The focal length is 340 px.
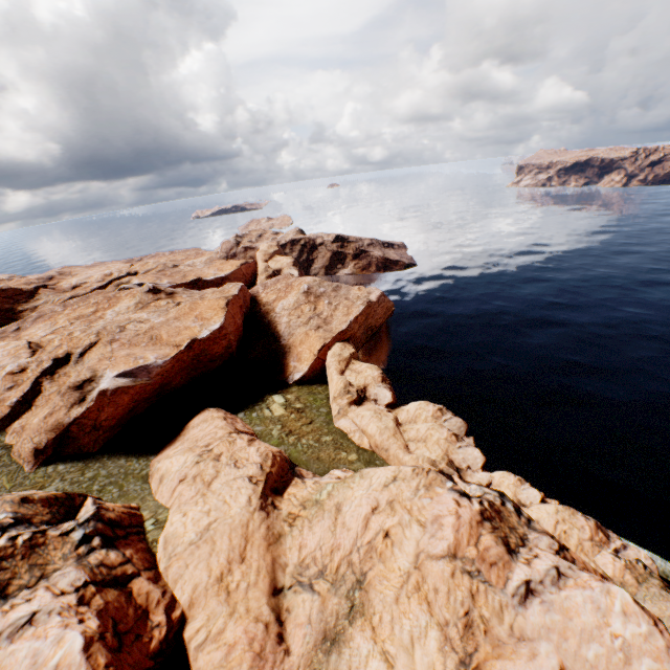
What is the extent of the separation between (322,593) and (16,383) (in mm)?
38568

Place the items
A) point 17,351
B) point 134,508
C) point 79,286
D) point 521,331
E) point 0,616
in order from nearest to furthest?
point 0,616 < point 134,508 < point 17,351 < point 521,331 < point 79,286

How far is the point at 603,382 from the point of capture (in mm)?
41594

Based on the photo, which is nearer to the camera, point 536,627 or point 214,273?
point 536,627

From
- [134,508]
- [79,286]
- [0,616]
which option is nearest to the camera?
[0,616]

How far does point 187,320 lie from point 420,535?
3851 centimetres

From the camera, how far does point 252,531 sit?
22.2 metres

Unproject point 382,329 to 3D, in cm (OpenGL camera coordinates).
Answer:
(855, 103, -6016)

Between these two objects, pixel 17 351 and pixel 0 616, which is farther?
pixel 17 351

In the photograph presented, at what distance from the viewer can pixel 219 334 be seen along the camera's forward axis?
143ft

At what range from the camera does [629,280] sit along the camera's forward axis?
217 ft

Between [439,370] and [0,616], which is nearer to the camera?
[0,616]

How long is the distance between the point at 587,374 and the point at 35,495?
56.3 meters

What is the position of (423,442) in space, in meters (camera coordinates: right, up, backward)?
(8.64, -10.48, -32.72)

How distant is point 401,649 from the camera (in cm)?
1631

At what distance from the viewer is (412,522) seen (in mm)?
19688

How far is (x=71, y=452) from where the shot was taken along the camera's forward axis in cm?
3061

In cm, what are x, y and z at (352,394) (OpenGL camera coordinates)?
(202, -690, -3909)

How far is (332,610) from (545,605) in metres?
10.9

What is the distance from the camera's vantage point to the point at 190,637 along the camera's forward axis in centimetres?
1730

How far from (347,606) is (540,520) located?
15.0 meters

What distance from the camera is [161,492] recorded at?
2678 centimetres

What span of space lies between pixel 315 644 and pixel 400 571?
18.5 feet
